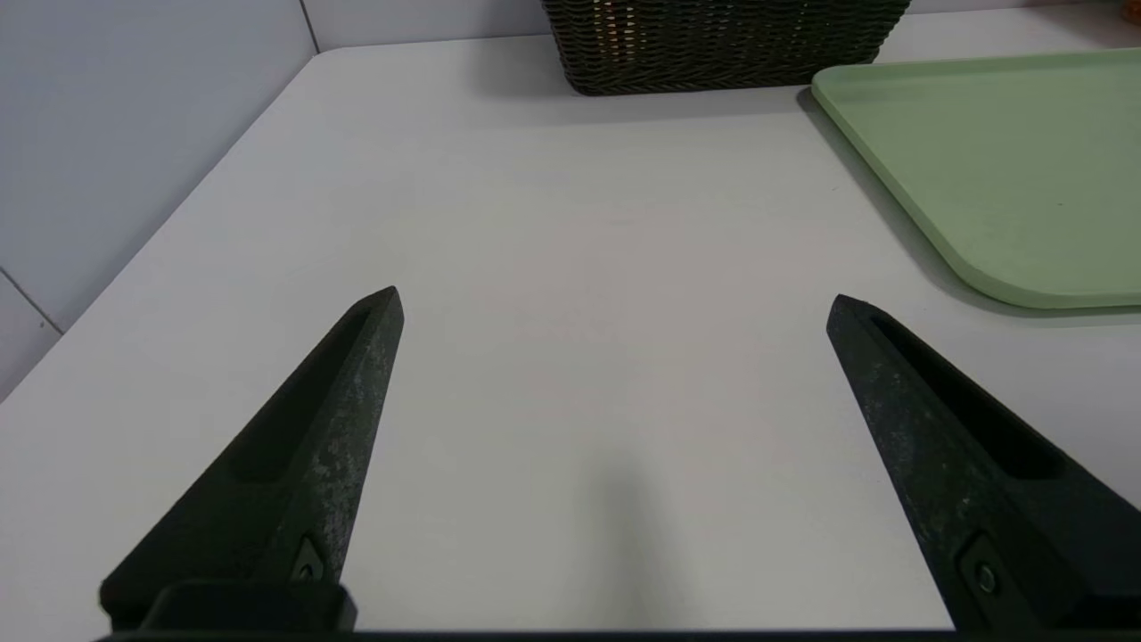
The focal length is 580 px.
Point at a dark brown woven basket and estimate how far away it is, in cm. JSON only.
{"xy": [639, 45], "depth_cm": 40.9}
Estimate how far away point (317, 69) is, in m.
0.538
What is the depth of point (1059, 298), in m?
0.241
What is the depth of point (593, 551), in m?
0.183
